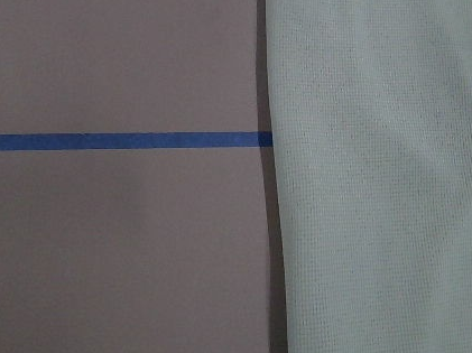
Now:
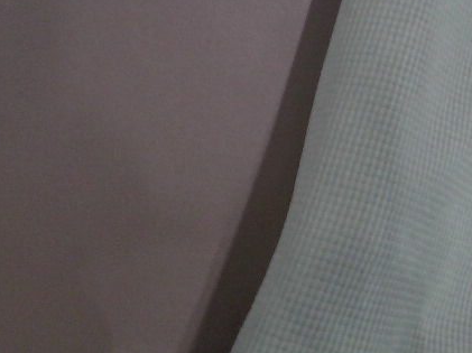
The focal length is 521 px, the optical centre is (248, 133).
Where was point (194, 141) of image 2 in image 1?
out of view
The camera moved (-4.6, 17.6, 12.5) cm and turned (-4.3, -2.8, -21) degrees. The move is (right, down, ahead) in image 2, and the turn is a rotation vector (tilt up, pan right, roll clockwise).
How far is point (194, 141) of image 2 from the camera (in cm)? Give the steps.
Same point in image 1: out of view, so can't triangulate
Estimated depth ≈ 16.7 cm
